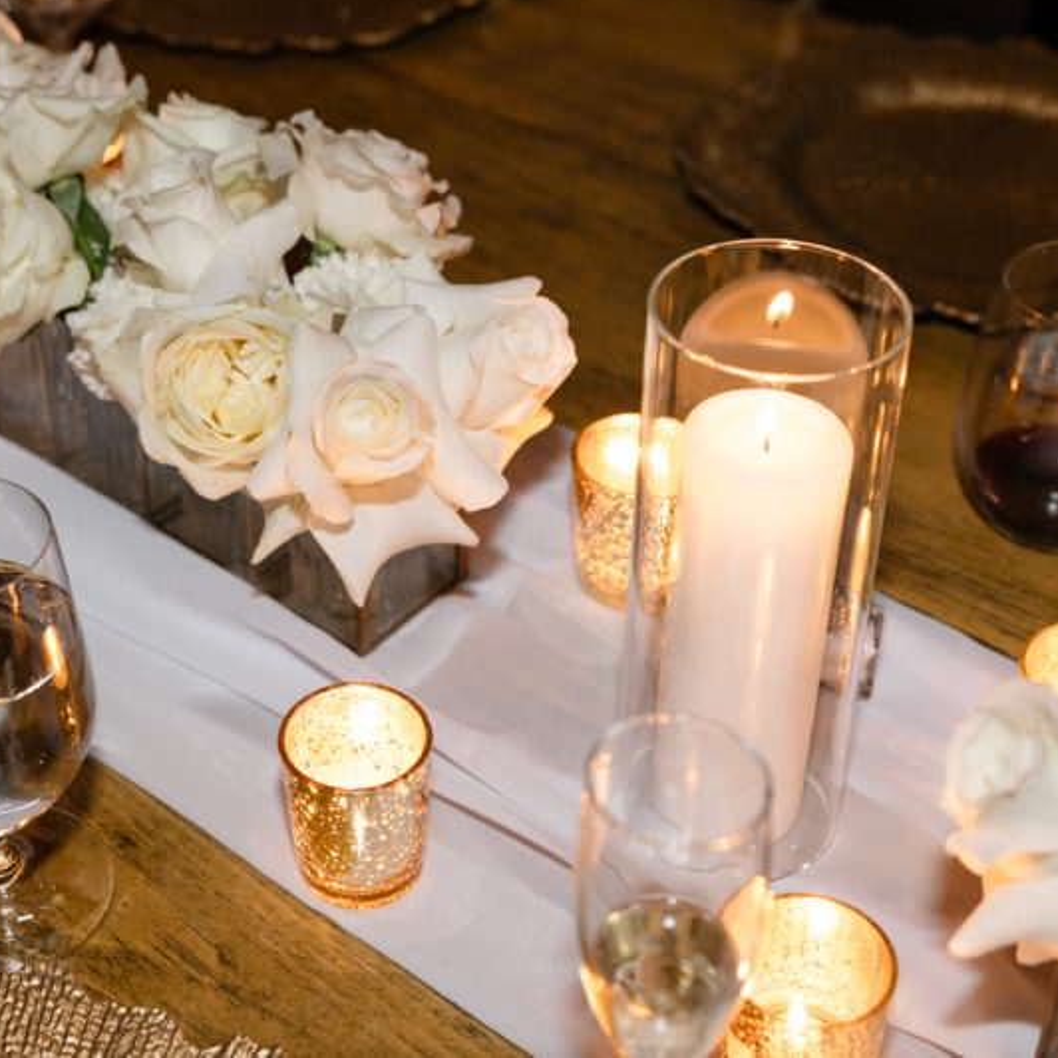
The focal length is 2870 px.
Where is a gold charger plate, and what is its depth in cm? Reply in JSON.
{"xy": [977, 162], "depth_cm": 162.1}
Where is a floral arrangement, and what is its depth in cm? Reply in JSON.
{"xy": [221, 285], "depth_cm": 124.2}
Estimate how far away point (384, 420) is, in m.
1.160
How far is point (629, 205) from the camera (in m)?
1.634
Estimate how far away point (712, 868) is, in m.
1.003
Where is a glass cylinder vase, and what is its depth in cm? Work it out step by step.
Position in the image: (768, 510)
Opposite edges: (774, 239), (774, 876)
Size in pixels = 876 - 239 = 637 px
Real size ≈ 25.0 cm
Distance from the camera = focal length · real size / size in pixels = 2870 · 25.0 / 637 = 112.6 cm
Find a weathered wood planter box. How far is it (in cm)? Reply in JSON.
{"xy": [168, 500], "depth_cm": 138.5}
